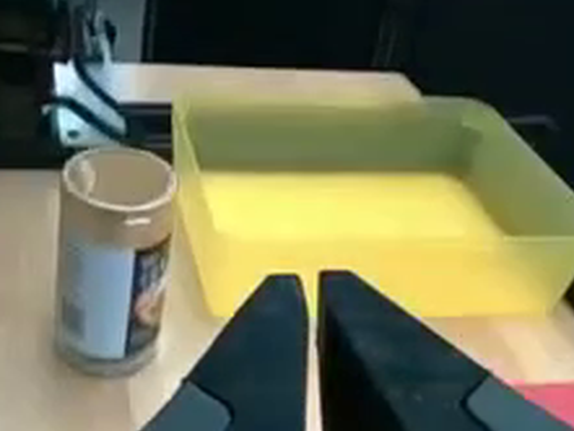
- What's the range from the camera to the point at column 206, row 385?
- ~75 mm.
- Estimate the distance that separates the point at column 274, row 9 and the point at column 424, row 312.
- ~989 mm.
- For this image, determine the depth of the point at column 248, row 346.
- ~84 mm.
